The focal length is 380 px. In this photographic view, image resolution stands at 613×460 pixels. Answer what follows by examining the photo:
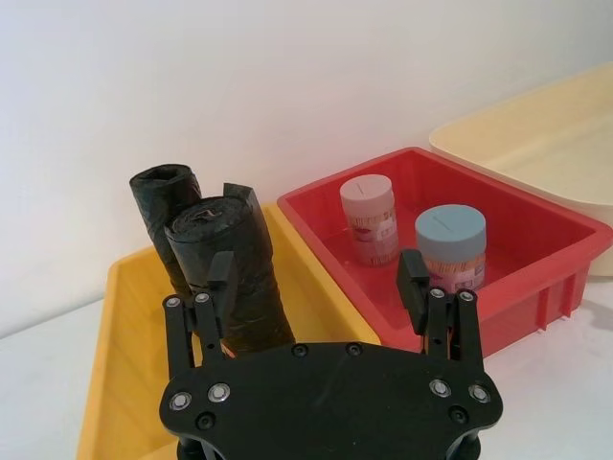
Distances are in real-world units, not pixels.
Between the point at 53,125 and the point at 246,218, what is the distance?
29.4 cm

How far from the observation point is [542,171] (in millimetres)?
506

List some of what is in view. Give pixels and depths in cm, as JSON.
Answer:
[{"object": "shorter black roll", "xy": [257, 302], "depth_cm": 22.0}]

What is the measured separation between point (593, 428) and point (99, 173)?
0.473 meters

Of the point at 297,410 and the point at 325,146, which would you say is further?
the point at 325,146

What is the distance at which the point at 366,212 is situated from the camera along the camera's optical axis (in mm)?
366

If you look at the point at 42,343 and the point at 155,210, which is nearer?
the point at 155,210

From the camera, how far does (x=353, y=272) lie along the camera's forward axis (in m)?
0.403

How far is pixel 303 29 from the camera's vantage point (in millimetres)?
419

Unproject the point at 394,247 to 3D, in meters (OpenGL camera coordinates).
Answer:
(0.094, -0.017, -0.401)

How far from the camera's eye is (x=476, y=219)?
28.9 cm

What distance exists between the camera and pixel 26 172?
1.249ft

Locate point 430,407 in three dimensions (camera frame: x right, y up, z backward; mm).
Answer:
(34, -48, -101)

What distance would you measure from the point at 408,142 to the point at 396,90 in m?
0.077

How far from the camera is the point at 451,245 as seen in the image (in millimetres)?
275

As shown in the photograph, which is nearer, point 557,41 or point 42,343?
point 42,343

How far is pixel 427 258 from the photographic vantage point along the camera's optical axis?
294mm

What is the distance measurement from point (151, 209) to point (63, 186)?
18.9cm
